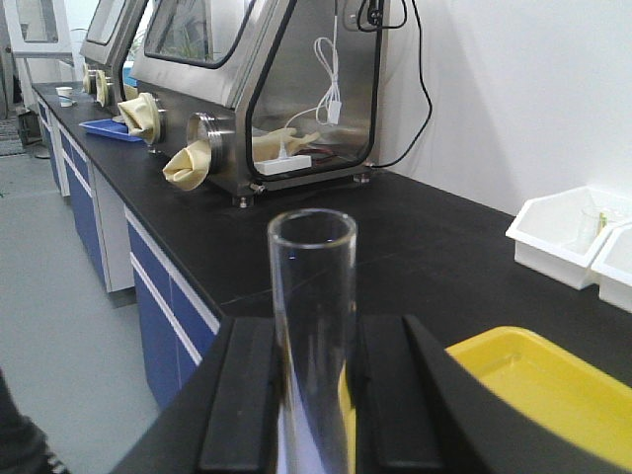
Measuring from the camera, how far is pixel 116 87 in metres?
2.01

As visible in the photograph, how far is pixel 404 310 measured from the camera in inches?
29.27

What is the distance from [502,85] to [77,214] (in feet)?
7.10

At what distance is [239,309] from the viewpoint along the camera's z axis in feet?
2.40

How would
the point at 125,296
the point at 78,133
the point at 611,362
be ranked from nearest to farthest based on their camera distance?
the point at 611,362
the point at 78,133
the point at 125,296

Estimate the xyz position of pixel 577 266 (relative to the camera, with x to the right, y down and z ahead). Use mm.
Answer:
(420, 71, 794)

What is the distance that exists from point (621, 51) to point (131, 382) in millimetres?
1638

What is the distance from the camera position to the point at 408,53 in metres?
1.32

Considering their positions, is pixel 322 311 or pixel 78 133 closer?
pixel 322 311

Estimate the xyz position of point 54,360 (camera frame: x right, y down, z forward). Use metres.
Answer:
(-0.934, 0.497, 1.759)

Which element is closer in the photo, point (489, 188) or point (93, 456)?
point (489, 188)

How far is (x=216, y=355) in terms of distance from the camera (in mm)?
99

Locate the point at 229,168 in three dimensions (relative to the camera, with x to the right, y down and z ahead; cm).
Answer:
(-19.9, -12.3, 112.0)

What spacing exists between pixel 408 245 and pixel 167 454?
92.1 centimetres

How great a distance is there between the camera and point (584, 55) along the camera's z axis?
3.093 feet

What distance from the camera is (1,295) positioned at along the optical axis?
216.6 centimetres

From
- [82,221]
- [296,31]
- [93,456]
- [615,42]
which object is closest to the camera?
[615,42]

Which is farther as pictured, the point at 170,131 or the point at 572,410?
the point at 170,131

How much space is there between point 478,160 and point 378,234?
36.3 centimetres

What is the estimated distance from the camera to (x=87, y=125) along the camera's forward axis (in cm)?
185.3

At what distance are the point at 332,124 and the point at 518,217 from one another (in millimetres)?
560

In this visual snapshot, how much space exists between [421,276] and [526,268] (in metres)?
0.20

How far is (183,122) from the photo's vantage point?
129.3cm
